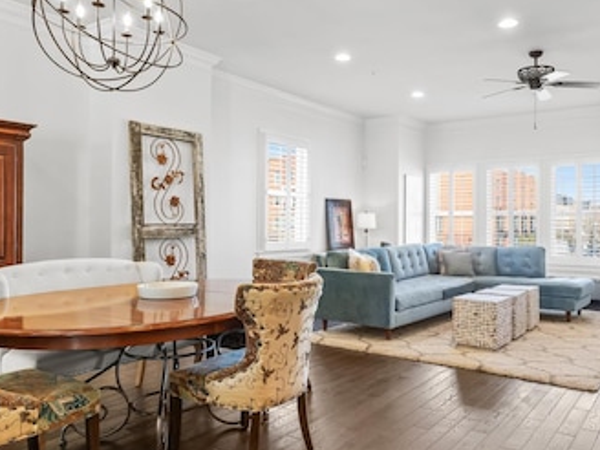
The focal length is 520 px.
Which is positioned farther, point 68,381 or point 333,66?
point 333,66

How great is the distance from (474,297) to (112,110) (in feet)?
13.0

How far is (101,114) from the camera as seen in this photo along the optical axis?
506 cm

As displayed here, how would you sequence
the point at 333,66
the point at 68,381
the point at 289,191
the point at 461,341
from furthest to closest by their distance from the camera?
the point at 289,191 → the point at 333,66 → the point at 461,341 → the point at 68,381

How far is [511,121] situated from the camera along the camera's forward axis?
8191 millimetres

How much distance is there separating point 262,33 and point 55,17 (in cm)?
183

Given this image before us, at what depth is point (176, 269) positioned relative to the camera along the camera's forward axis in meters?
5.55

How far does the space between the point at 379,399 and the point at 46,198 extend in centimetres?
336

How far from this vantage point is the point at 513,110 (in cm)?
790

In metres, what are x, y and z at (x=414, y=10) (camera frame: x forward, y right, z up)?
(4.28, 0.99, 1.84)

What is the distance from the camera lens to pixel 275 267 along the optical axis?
12.5 ft

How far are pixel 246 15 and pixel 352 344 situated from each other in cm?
325

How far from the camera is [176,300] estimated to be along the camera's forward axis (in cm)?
294

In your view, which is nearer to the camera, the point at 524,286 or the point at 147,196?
the point at 147,196

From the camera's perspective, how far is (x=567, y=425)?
304cm

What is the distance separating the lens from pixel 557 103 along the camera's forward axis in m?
7.34

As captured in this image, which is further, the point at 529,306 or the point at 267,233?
the point at 267,233

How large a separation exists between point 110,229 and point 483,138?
6171 millimetres

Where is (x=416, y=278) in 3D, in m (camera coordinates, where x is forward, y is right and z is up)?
(7.07, 1.62, -0.74)

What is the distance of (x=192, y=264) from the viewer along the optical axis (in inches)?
225

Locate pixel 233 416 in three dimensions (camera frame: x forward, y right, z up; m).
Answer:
(3.46, -0.41, -1.22)

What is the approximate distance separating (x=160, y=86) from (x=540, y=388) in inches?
175

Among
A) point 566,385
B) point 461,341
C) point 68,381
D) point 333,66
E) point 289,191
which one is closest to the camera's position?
point 68,381
